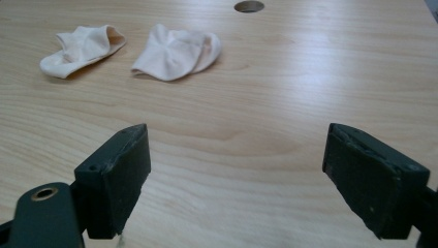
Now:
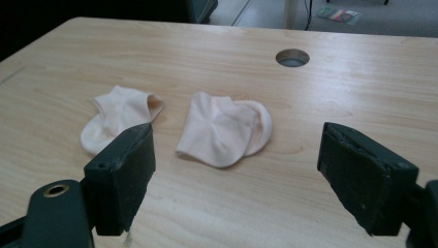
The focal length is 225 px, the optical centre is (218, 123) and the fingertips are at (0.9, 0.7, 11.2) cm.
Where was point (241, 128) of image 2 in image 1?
[192, 48]
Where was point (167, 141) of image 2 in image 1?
[125, 66]
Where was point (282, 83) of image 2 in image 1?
[237, 24]
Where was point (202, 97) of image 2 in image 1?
[160, 28]
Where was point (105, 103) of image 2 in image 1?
[68, 38]
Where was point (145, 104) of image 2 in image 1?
[104, 35]
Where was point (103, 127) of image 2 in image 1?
[64, 55]
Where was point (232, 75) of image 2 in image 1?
[192, 18]
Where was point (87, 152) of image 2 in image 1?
[45, 74]
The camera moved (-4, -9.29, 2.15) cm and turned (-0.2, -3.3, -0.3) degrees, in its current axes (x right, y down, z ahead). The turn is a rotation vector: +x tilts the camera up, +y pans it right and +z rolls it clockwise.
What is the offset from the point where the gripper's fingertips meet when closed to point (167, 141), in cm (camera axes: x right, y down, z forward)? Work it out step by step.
Match in image 1: (125, 66)
Lens distortion: small
Without the rotation = (125, 66) rotated by (0.2, 3.3, 0.3) degrees = (140, 66)
Parallax in y = 66 − 141 = -75 px
Pixels from centre = 66 − 123 = -57 px
Depth = (focal length × move down − pixels from centre × move ahead) / parallax = (225 × (-9.29) − (-57) × 2.15) / (-75) = (-2090.25 − (-122.55)) / (-75) = -1967.7 / (-75) = 26.2 cm
Right of the camera = (x − centre x) × depth / focal length = (167 − 218) × 26.2 / 225 = -5.9 cm
Down from the camera = (y − centre y) × depth / focal length = (141 − 123) × 26.2 / 225 = 2.1 cm
From the fingertips = (right, down, depth) − fingertips = (-5.9, 2.1, 26.2) − (0.9, 0.7, 11.2) = (-6.8, 1.4, 15.0) cm
Would closing now pinch that exact spot? no
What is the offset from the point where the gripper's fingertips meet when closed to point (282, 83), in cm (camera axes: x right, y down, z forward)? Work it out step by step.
Match in image 1: (237, 24)
Lens distortion: small
Without the rotation = (237, 24) rotated by (0.2, 3.3, 0.3) degrees = (251, 23)
Parallax in y = 23 − 83 = -60 px
Pixels from centre = 23 − 123 = -100 px
Depth = (focal length × move down − pixels from centre × move ahead) / parallax = (225 × (-9.29) − (-100) × 2.15) / (-60) = (-2090.25 − (-215)) / (-60) = -1875.25 / (-60) = 31.3 cm
Right of the camera = (x − centre x) × depth / focal length = (282 − 218) × 31.3 / 225 = 8.9 cm
Down from the camera = (y − centre y) × depth / focal length = (83 − 123) × 31.3 / 225 = -5.6 cm
From the fingertips = (right, down, depth) − fingertips = (8.9, -5.6, 31.3) − (0.9, 0.7, 11.2) = (8.0, -6.3, 20.1) cm
Would closing now pinch that exact spot? no
